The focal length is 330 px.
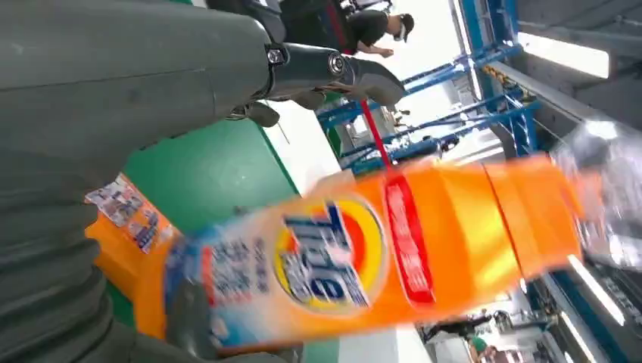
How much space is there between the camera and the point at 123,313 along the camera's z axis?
334 millimetres

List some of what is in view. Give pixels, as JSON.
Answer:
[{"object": "labelled bottle", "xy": [378, 250]}]
